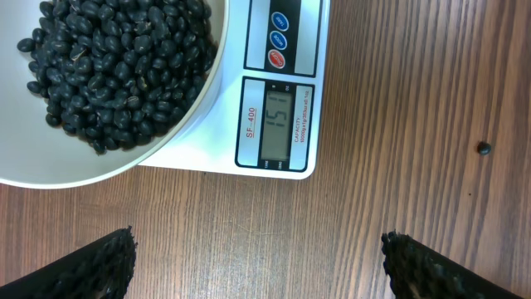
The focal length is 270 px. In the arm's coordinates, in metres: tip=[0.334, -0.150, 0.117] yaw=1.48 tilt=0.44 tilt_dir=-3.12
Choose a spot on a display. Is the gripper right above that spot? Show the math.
Display: pixel (275, 137)
Where the gripper would land: (273, 189)
Gap right in the picture: about 0.001 m
Gap up in the picture: about 0.041 m
Picture right, in the arm's axes = (cos(yaw), sin(yaw)) = (cos(1.48), sin(1.48)) = (0.091, 0.996)
Picture up, in the arm's axes = (-sin(yaw), cos(yaw)) = (-0.996, 0.091)
Move = gap right * picture right + gap up * picture up = 0.001 * (0.091, 0.996) + 0.041 * (-0.996, 0.091) = (-0.041, 0.005) m
New position = tip + move = (0.334, -0.150) + (-0.041, 0.005) = (0.293, -0.145) m
Distance to move = sqrt((-0.041)^2 + 0.005^2) = 0.041 m
Lined up (within 0.02 m)? 0.041 >= 0.02, so no
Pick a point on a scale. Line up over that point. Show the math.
Scale: pixel (253, 138)
Where the gripper would land: (273, 189)
Gap right in the picture: about -0.016 m
Gap up in the picture: about 0.041 m
Picture right, in the arm's axes = (cos(yaw), sin(yaw)) = (cos(1.48), sin(1.48)) = (0.091, 0.996)
Picture up, in the arm's axes = (-sin(yaw), cos(yaw)) = (-0.996, 0.091)
Move = gap right * picture right + gap up * picture up = -0.016 * (0.091, 0.996) + 0.041 * (-0.996, 0.091) = (-0.042, -0.012) m
New position = tip + move = (0.334, -0.150) + (-0.042, -0.012) = (0.292, -0.162) m
Distance to move = sqrt((-0.042)^2 + (-0.012)^2) = 0.044 m
Already lined up (within 0.02 m)? 0.044 >= 0.02, so no
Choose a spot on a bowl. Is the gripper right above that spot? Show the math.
Bowl: pixel (48, 160)
Where the gripper would land: (273, 189)
Gap right in the picture: about -0.126 m
Gap up in the picture: about 0.026 m
Picture right, in the arm's axes = (cos(yaw), sin(yaw)) = (cos(1.48), sin(1.48)) = (0.091, 0.996)
Picture up, in the arm's axes = (-sin(yaw), cos(yaw)) = (-0.996, 0.091)
Move = gap right * picture right + gap up * picture up = -0.126 * (0.091, 0.996) + 0.026 * (-0.996, 0.091) = (-0.037, -0.123) m
New position = tip + move = (0.334, -0.150) + (-0.037, -0.123) = (0.297, -0.273) m
Distance to move = sqrt((-0.037)^2 + (-0.123)^2) = 0.128 m
Lined up (within 0.02 m)? 0.128 >= 0.02, so no
